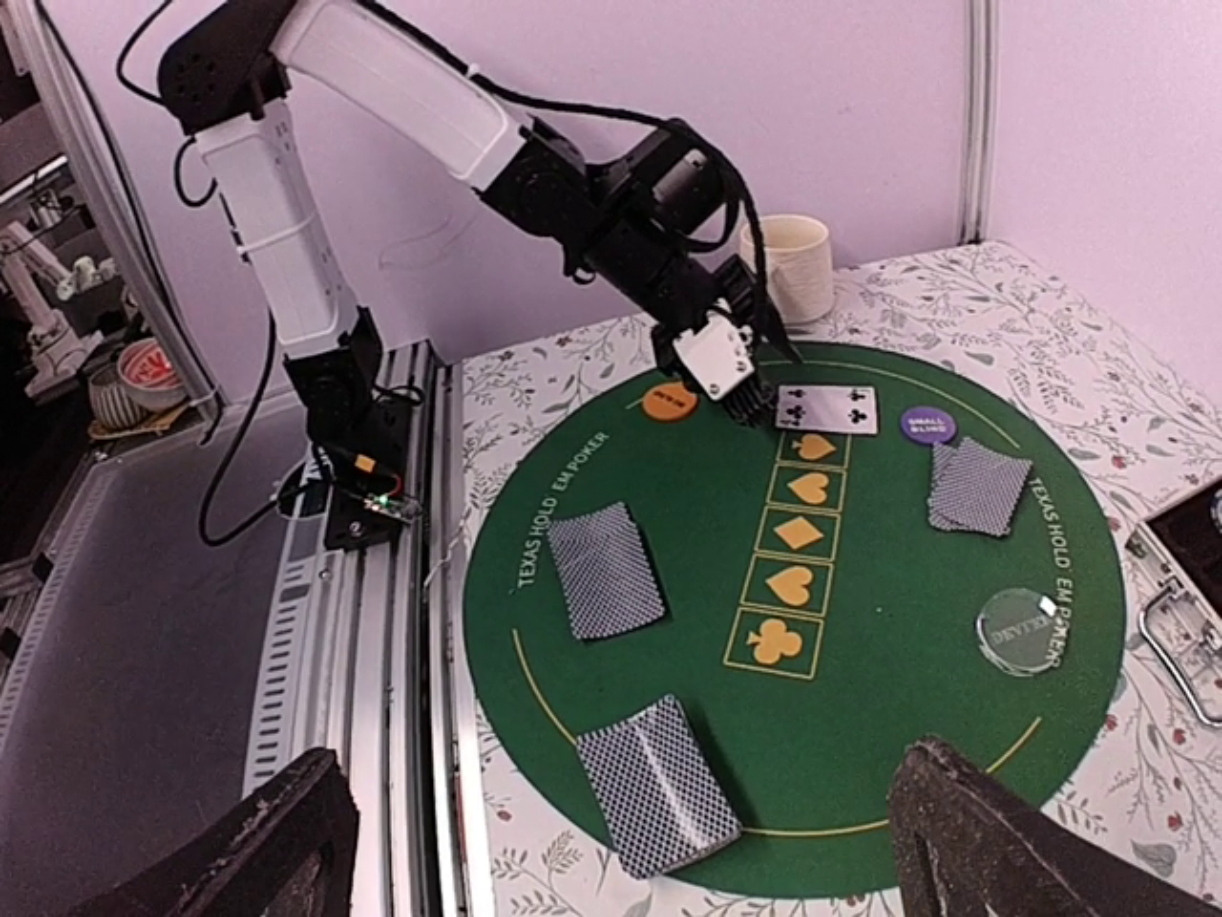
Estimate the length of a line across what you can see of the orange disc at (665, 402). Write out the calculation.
True span ≈ 4.9 cm
Opposite edges: (642, 402), (697, 402)
Span in the image = 697 - 642 = 55 px
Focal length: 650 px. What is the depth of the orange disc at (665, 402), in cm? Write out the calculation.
Distance = focal length × true span / span in the image = 650 × 4.9 / 55 = 57.9 cm
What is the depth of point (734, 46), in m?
0.59
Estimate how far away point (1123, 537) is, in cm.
37.5
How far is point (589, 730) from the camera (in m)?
0.36
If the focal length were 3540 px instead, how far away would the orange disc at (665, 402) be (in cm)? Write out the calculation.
Distance = focal length × true span / span in the image = 3540 × 4.9 / 55 = 315.4 cm
